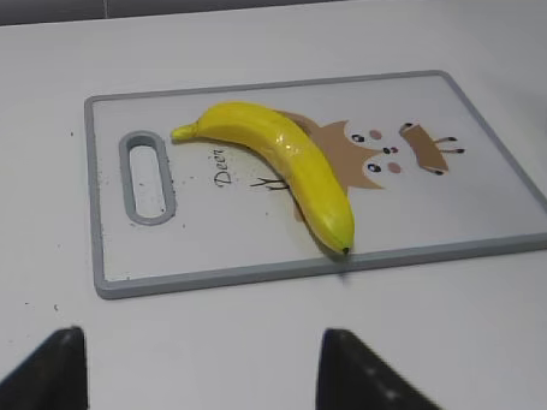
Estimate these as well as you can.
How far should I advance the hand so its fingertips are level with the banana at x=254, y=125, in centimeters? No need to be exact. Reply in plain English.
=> To be level with the banana at x=254, y=125, the gripper must still advance 37 cm.
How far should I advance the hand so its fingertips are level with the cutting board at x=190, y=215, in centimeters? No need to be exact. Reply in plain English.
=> To be level with the cutting board at x=190, y=215, the gripper must still advance 32 cm.
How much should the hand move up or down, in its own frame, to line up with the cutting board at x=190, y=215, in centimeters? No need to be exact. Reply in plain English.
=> In the gripper's own frame, the vertical correction needed to align with the cutting board at x=190, y=215 is 9 cm down.
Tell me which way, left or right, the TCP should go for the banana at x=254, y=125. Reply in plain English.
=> Horizontally, the banana at x=254, y=125 is offset from the gripper to the right.
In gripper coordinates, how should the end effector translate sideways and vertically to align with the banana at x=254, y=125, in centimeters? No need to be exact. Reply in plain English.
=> The alignment correction needed for the banana at x=254, y=125 in the gripper's own frame is 5 cm right and 3 cm down.
